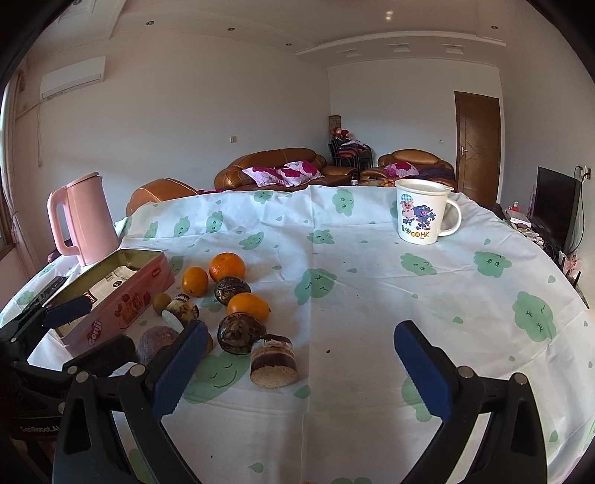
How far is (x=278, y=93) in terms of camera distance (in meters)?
3.064

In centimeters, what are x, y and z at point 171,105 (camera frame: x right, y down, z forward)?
(-150.8, -177.1, 192.8)

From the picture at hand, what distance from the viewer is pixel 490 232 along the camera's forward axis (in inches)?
10.49

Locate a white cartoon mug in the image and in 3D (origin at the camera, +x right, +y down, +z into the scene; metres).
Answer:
(422, 210), at (0.192, -0.072, 0.318)

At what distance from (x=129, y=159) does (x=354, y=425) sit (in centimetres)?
274.0

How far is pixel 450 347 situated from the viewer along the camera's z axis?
0.534 ft

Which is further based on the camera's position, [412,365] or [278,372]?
[278,372]

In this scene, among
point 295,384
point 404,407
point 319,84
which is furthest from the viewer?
point 319,84

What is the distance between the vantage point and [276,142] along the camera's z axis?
3.330m

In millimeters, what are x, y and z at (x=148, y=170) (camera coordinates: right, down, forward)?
(-1684, -949, 1986)

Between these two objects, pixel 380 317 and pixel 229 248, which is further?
pixel 229 248

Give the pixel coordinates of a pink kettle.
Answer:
(84, 218)

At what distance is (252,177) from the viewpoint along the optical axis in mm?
2570

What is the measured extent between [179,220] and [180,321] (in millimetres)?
385

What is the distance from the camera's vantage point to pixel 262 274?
0.303 metres

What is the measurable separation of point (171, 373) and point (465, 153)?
14.958 feet

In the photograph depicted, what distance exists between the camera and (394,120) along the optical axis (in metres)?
3.501

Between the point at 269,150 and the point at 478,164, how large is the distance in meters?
3.656

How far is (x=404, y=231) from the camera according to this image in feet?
1.192
